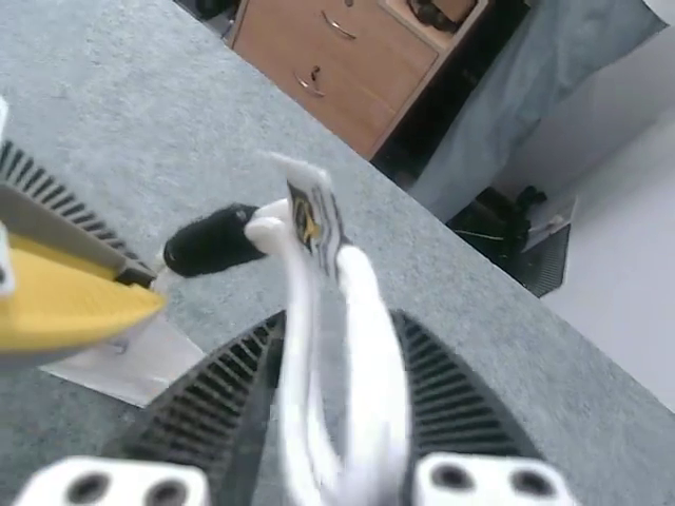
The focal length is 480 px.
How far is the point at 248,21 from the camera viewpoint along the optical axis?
1.315 metres

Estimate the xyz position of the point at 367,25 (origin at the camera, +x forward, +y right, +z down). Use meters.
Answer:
(1.199, 0.088, -0.554)

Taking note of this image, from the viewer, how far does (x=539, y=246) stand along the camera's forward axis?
1469 millimetres

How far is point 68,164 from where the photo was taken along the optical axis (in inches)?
15.47

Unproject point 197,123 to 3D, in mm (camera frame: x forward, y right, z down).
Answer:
(473, -132, -122)

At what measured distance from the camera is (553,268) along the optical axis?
130.7 centimetres

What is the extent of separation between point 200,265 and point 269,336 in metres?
0.060

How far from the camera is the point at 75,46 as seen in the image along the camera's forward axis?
46.1 centimetres

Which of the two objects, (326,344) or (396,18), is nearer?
(326,344)

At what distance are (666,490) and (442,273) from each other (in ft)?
1.015

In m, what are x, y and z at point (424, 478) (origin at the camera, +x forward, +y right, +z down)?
(0.072, 0.014, 0.034)

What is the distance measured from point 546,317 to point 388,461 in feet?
1.650

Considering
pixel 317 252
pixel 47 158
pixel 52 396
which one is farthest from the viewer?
pixel 47 158

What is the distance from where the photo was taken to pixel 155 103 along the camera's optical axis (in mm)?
465

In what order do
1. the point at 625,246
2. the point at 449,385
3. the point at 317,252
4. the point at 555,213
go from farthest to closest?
the point at 555,213, the point at 625,246, the point at 317,252, the point at 449,385

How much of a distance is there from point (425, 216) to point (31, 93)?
39.8 centimetres

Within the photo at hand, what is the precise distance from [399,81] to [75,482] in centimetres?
130.1

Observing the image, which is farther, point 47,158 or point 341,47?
point 341,47

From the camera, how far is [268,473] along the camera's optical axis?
333mm

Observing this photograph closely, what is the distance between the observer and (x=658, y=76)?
1343 millimetres

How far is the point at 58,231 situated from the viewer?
134 mm

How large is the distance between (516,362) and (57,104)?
0.489 m

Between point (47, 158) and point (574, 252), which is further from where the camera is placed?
point (574, 252)
